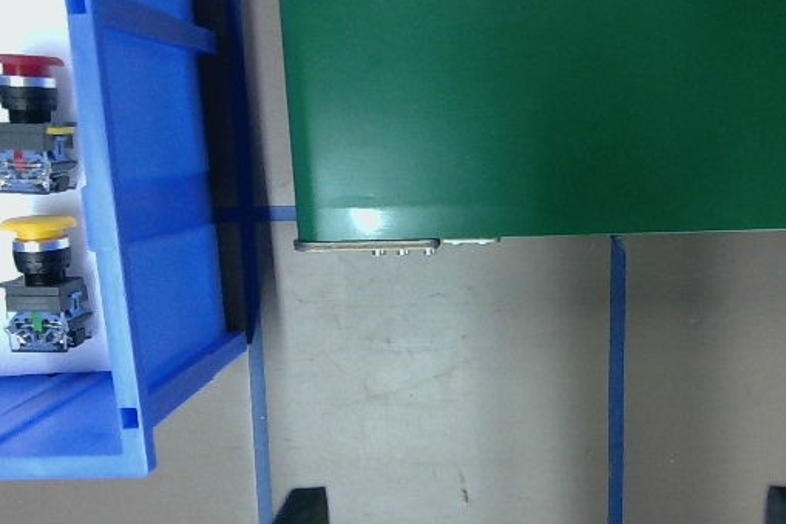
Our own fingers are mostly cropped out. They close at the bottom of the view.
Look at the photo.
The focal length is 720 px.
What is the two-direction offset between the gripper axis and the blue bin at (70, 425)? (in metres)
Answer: 0.238 metres left / 0.062 metres down.
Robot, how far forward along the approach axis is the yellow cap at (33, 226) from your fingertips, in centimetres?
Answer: 25.4 centimetres.
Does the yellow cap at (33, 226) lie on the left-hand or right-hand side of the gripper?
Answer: Left.
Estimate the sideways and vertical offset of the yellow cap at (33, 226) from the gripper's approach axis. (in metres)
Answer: 0.281 metres left / 0.039 metres up.
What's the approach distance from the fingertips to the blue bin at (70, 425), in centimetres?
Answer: 20.6 centimetres.
